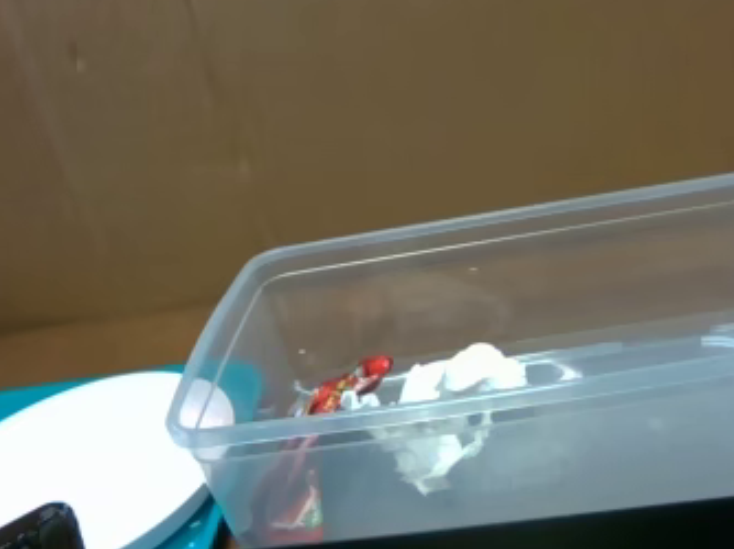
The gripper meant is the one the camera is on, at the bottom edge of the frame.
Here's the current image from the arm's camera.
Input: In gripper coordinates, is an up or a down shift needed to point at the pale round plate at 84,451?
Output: down
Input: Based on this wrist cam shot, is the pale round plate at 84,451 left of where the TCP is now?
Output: yes
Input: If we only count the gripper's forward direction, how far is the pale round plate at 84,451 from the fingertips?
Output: 292 mm
